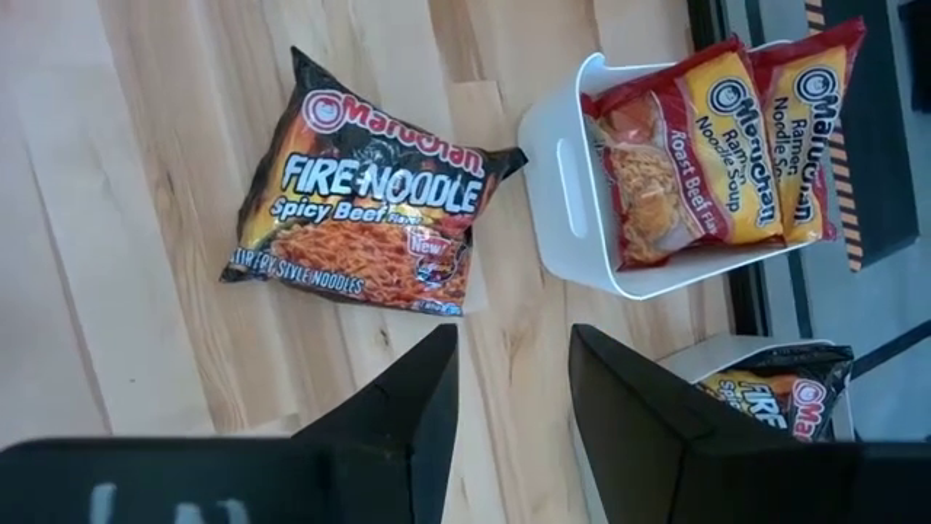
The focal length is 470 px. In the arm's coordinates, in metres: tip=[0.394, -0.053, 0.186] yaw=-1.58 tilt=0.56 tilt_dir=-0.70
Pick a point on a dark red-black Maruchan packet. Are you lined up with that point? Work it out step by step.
Dark red-black Maruchan packet: pixel (370, 195)
Where the gripper would land: (371, 313)
Offset right in the image ~ -0.011 m
Offset up in the image ~ 0.062 m
Image right, in the arm's axes = (cos(yaw), sin(yaw)) = (cos(-1.58), sin(-1.58)) = (-0.009, -1.000)
Image up, in the arm's axes = (-sin(yaw), cos(yaw)) = (1.000, -0.009)
Move = offset right * image right + offset up * image up = -0.011 * (-0.009, -1.000) + 0.062 * (1.000, -0.009) = (0.062, 0.010) m
Goal = tip + move = (0.394, -0.053) + (0.062, 0.010) = (0.456, -0.043) m
Length of the move = sqrt(0.062**2 + 0.010**2) = 0.063 m
Lined up (within 0.02 m)? 0.063 >= 0.02, so no
